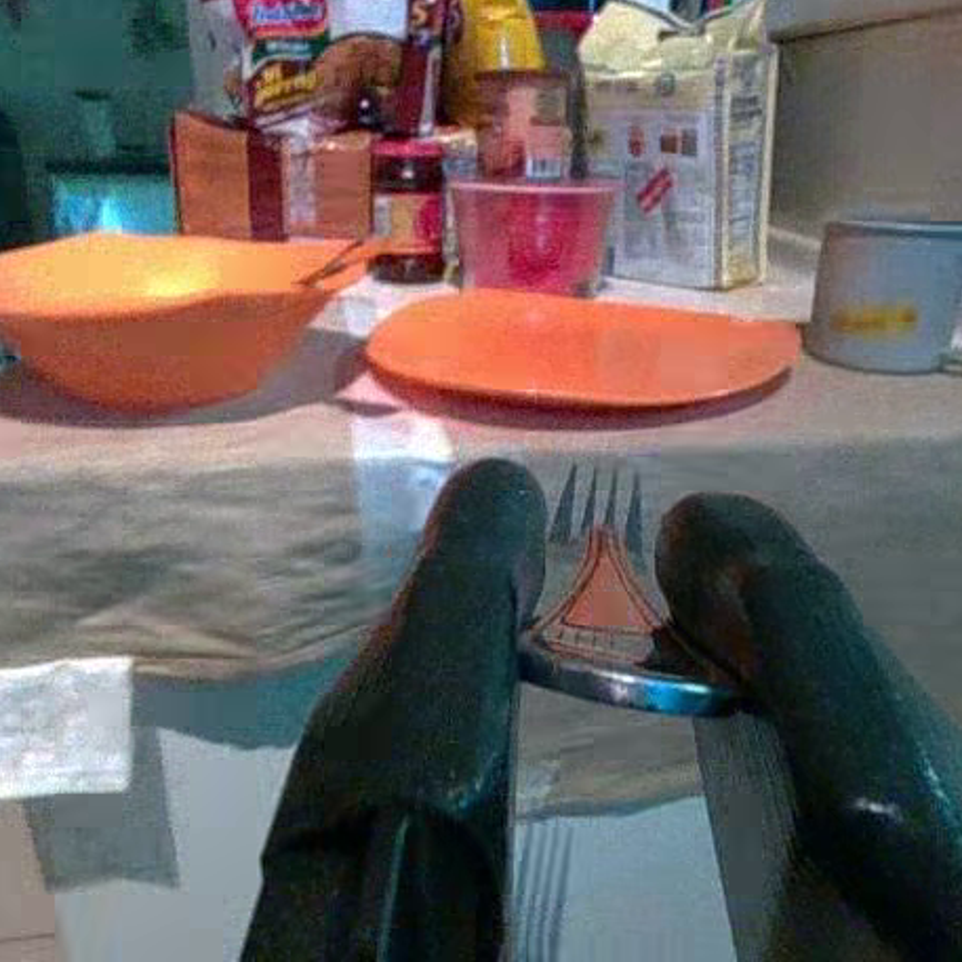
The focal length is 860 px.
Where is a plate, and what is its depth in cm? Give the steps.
Pixel: (733, 361)
Opposite edges: (375, 332), (776, 375)
Size in pixels = sqrt((776 - 375)^2 + (375 - 332)^2) = 403 px
Physical size: about 19.7 cm
Distance = focal length * physical size / size in pixels = 860 * 19.7 / 403 = 42.0 cm
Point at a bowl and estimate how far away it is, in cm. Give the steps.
Pixel: (533, 236)
Opposite edges: (457, 235), (604, 238)
Size in pixels = sqrt((604 - 457)^2 + (238 - 235)^2) = 147 px
Physical size: about 10.4 cm
Distance = focal length * physical size / size in pixels = 860 * 10.4 / 147 = 60.8 cm
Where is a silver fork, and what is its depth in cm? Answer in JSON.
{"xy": [548, 840], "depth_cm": 43.9}
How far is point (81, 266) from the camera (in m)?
0.42
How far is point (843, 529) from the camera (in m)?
0.37
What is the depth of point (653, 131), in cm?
64.5
